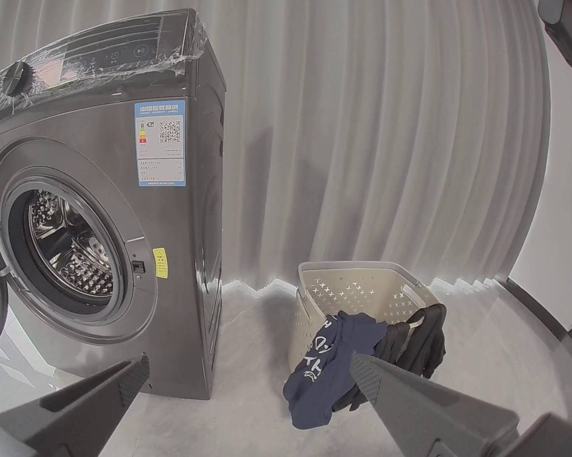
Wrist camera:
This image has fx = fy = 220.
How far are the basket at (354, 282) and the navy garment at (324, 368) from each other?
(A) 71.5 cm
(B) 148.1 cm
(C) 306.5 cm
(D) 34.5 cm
D
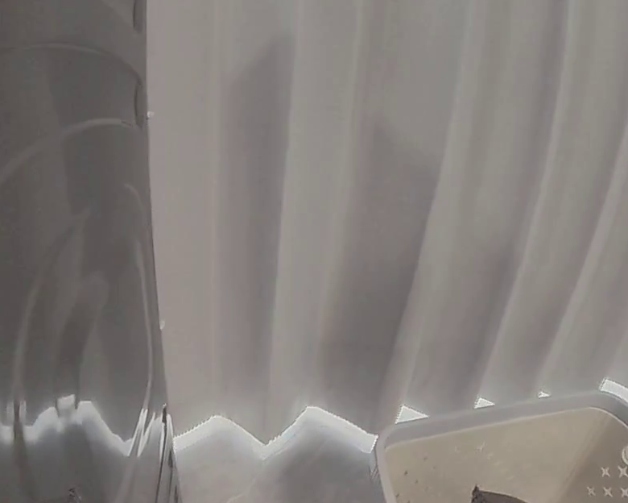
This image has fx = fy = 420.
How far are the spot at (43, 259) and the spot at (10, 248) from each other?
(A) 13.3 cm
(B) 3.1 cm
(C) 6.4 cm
B
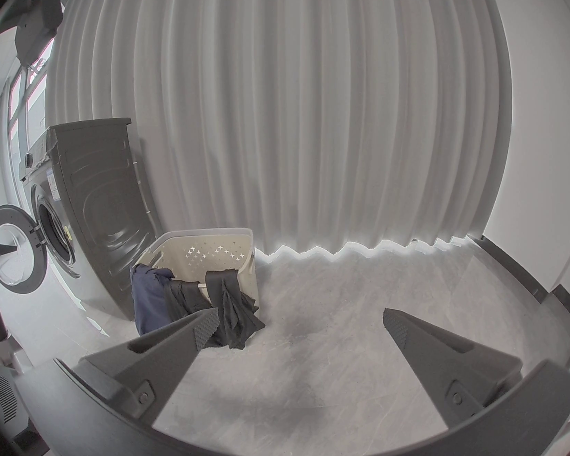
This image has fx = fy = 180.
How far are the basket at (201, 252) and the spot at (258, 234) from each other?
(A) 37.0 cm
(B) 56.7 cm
A
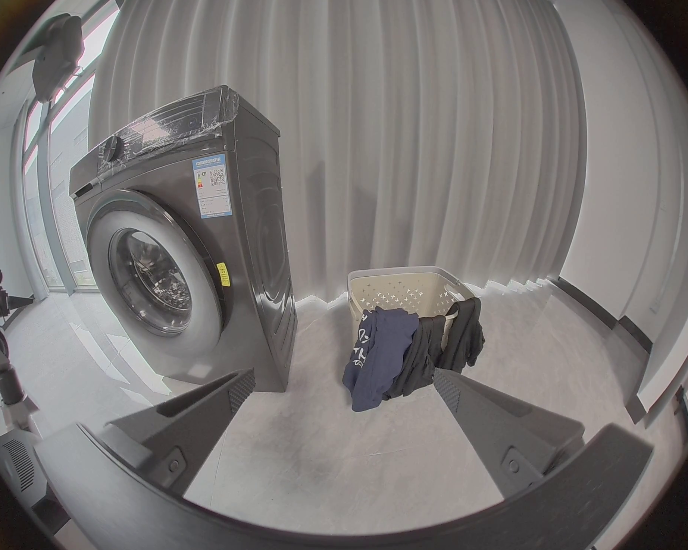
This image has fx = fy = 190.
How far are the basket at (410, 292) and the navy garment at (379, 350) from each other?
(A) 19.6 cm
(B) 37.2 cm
B
